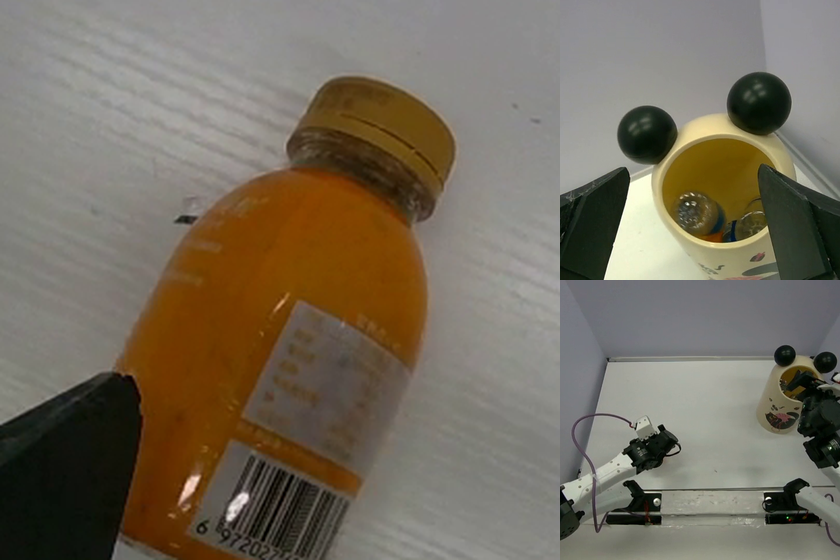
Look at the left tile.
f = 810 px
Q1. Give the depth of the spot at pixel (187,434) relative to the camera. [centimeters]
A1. approx. 16.0 cm

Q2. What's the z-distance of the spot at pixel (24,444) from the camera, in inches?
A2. approx. 4.5 in

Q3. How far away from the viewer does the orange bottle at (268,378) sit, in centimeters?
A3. approx. 16.1 cm

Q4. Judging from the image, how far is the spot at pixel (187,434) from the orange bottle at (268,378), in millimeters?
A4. approx. 19 mm

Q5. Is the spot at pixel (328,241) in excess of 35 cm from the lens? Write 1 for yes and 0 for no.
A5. 0

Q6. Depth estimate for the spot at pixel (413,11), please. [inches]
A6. approx. 9.0 in

